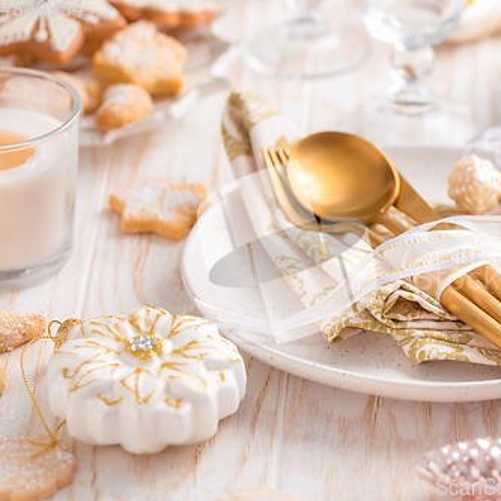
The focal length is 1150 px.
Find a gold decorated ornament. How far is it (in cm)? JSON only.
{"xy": [143, 379], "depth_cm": 46.7}
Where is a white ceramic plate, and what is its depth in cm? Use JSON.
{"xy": [376, 349], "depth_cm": 52.1}
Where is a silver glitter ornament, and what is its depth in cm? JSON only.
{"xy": [489, 464], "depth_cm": 45.4}
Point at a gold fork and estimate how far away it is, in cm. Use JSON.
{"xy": [456, 300], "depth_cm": 50.5}
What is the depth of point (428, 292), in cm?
52.5
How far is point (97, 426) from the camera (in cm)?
46.7
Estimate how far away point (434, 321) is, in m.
0.515
